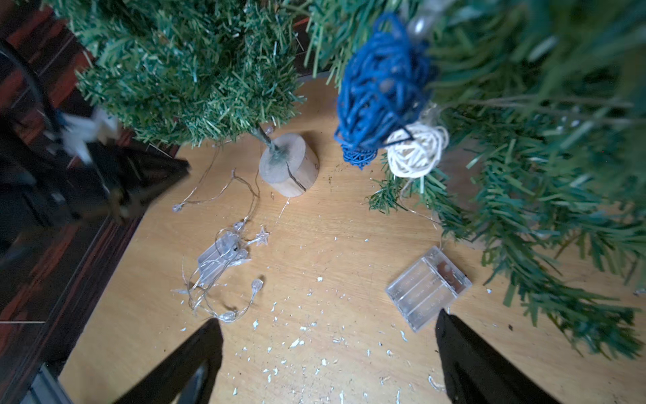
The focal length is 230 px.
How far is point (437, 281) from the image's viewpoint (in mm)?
251

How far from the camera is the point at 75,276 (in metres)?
0.557

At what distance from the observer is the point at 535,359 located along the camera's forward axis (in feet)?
0.672

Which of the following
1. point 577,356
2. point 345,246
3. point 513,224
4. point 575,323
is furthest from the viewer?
point 345,246

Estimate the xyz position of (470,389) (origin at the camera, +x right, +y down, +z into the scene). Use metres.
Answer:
(0.049, 0.060, 0.076)

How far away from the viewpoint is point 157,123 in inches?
9.34

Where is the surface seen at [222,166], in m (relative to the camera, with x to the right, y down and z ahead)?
(-0.245, -0.073, 0.530)

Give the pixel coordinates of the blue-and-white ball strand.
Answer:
(382, 87)

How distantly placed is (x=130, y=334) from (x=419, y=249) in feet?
1.818

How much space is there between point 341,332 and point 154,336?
362mm

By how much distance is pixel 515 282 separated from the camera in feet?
0.421

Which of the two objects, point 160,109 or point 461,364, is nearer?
point 461,364

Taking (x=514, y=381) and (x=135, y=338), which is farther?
(x=135, y=338)

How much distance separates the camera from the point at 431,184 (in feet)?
0.542

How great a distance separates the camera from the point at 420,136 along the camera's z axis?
10.8cm

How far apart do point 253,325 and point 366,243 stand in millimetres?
203

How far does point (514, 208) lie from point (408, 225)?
0.169 m

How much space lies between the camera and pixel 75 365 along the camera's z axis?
46.8 cm
